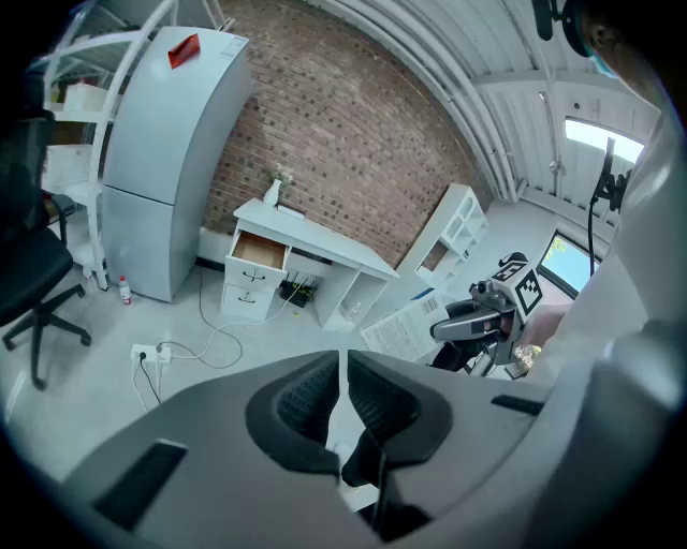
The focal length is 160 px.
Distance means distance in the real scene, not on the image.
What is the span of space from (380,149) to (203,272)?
209.7 cm

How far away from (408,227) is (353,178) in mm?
1037

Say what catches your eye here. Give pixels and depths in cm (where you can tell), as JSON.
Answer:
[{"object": "drawer", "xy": [259, 251], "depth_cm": 99.2}, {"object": "grey fridge", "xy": [161, 160]}]

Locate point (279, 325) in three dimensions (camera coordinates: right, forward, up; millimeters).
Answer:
(-561, 1291, -468)

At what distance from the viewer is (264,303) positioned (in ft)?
3.76

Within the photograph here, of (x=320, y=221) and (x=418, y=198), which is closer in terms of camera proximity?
(x=320, y=221)

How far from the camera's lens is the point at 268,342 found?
3.612 feet

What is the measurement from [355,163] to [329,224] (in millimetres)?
664

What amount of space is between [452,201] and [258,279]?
7.554 ft

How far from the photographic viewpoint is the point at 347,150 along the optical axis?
1.28 meters

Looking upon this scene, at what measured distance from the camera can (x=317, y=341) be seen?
137.4cm

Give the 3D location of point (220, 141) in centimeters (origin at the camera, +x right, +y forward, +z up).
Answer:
(-85.4, 76.0, 89.4)

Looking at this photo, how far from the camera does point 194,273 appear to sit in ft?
3.86

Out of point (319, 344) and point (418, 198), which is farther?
point (418, 198)

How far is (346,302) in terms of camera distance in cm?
182.0

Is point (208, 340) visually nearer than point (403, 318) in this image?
No

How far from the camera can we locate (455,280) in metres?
2.71

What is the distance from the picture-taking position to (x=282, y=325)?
1.32 meters
